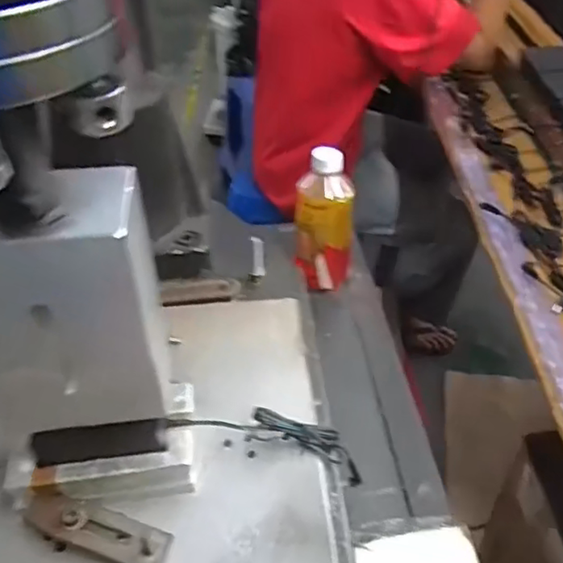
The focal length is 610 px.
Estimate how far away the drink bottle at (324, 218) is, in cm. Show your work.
Edges: (326, 145), (320, 290)
Real size ≈ 17.7 cm
Size in the image = sqrt((326 - 320)^2 + (290 - 145)^2) = 145 px
Distance = focal length * real size / size in the image = 610 * 17.7 / 145 = 74.5 cm
